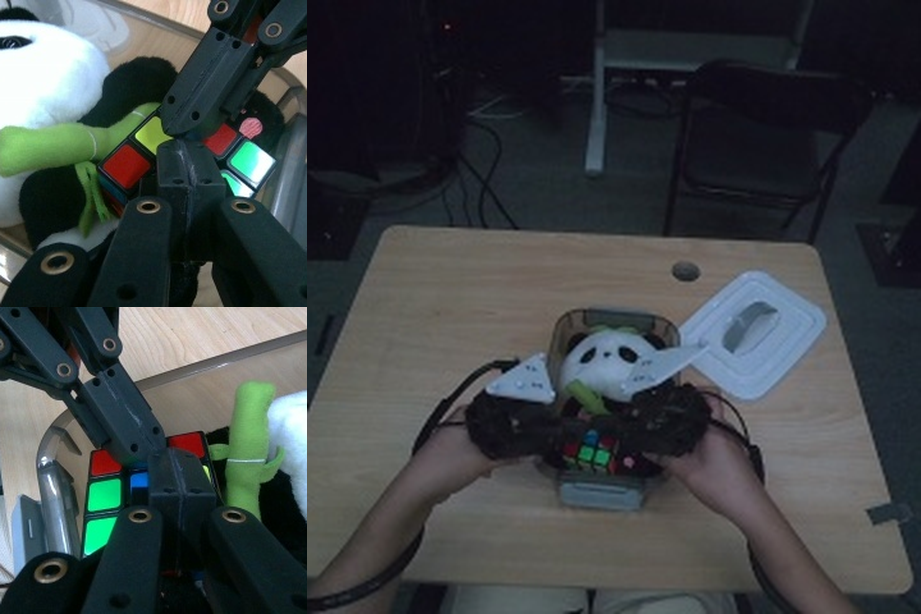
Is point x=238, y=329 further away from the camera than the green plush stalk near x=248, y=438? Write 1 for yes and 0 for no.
1
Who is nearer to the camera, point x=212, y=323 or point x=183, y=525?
Point x=183, y=525.
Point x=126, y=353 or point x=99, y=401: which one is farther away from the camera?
Point x=126, y=353.
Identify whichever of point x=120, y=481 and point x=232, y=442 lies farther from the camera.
Point x=232, y=442.
